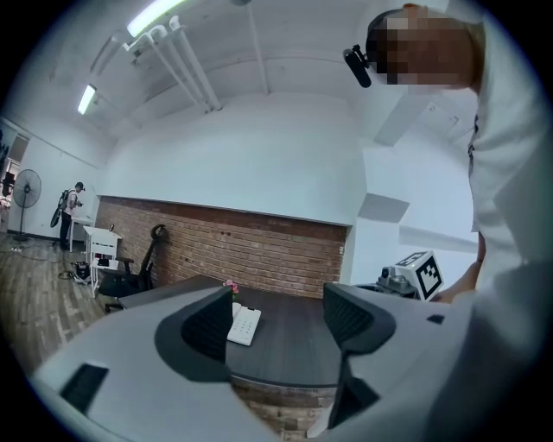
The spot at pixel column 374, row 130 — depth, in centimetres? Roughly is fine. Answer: 80 cm
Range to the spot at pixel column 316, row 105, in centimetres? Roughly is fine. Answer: 120 cm
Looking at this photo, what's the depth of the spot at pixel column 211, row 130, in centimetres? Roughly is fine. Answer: 129 cm
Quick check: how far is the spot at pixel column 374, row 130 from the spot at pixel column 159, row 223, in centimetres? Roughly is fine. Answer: 248 cm
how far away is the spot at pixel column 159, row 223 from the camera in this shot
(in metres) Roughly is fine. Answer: 1.32 m
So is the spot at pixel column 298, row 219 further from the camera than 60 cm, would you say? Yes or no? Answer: yes
